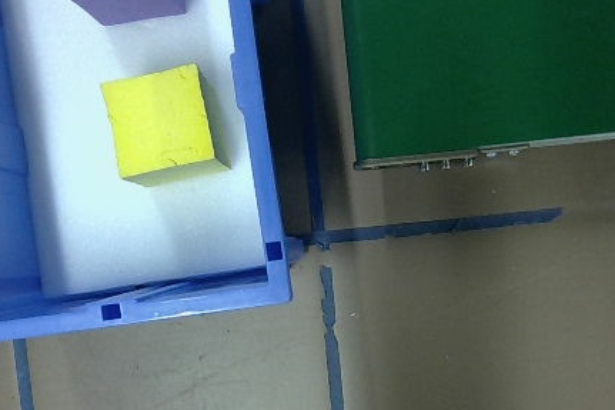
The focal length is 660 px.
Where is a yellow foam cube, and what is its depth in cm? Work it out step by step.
Location: (156, 112)
Edge pixels: (152, 75), (174, 177)
Apparent size = sqrt((174 - 152)**2 + (177 - 75)**2) = 104 px
Actual size ~ 6.4 cm
Depth = focal length * actual size / apparent size = 660 * 6.4 / 104 = 40.6 cm
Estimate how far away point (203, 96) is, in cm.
42.1
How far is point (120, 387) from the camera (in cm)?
51.2
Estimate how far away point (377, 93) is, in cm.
42.7
